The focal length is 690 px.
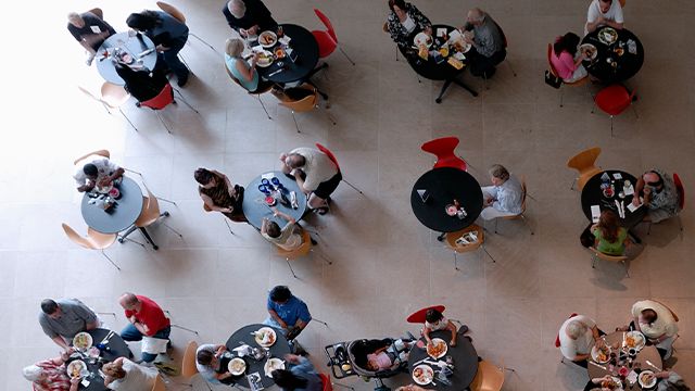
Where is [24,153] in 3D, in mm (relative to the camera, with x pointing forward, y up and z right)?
(9883, 595, -4595)

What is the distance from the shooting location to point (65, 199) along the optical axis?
9625mm

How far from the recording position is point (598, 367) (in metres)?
7.55

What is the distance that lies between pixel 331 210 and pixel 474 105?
245 cm

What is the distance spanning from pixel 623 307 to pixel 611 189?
1.49m

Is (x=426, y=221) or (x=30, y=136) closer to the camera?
(x=426, y=221)

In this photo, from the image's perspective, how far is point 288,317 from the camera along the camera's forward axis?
8.00m

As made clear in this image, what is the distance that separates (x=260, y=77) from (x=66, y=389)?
4.48 m

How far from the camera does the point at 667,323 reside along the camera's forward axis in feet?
24.5

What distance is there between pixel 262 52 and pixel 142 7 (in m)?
2.58

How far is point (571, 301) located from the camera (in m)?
8.60

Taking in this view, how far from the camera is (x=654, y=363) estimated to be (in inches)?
293

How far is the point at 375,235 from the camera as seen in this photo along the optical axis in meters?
9.15

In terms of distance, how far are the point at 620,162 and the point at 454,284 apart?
2.74 m

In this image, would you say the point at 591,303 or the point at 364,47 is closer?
the point at 591,303

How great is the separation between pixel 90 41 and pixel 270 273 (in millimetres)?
4063

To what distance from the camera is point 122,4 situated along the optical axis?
1062 centimetres

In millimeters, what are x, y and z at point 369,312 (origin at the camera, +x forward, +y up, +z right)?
(8797, -1478, 282)

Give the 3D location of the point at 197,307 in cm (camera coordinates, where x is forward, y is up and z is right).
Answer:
(899, -145, -195)

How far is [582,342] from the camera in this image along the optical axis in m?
7.63
